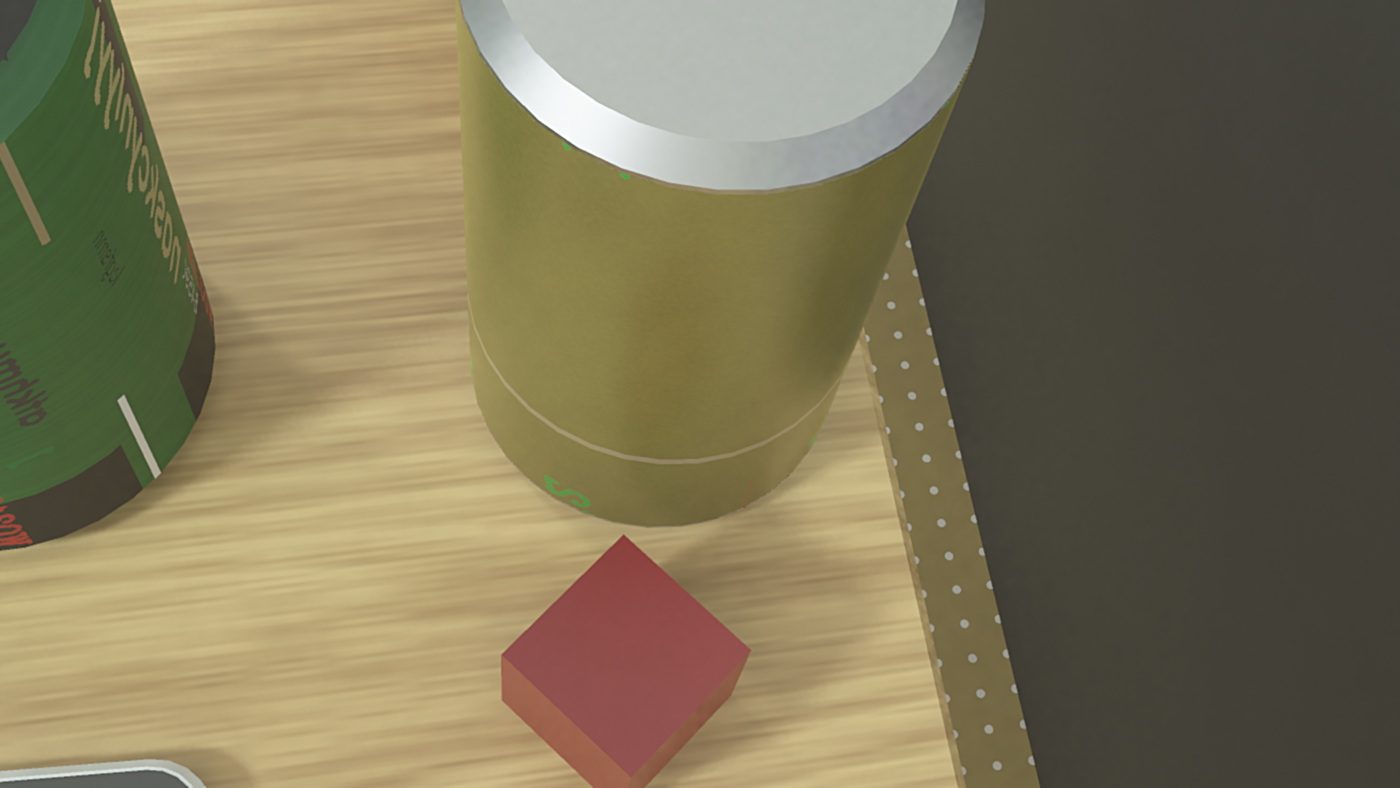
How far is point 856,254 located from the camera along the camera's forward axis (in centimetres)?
23.4

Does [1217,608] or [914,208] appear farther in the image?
[914,208]

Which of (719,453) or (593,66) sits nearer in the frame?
(593,66)

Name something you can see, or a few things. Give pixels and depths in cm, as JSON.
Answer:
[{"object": "cube", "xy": [621, 670], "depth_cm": 27.4}]

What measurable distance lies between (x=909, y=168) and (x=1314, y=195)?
0.591m

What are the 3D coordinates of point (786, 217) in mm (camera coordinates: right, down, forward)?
(10, -21, 214)

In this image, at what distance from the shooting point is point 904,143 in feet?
0.695

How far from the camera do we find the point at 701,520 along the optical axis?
0.309 m

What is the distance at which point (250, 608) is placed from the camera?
300 mm

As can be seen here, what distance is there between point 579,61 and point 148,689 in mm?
145

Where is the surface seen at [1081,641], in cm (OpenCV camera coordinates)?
(23.5, 15.3, 109.5)

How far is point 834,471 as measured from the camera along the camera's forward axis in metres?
0.321

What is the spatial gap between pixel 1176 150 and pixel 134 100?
0.721 metres

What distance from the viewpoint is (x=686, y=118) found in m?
0.205

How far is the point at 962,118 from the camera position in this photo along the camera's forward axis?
3.980 ft

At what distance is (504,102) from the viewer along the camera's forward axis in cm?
21.2

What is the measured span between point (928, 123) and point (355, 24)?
172 mm

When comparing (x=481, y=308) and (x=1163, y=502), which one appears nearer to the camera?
(x=481, y=308)
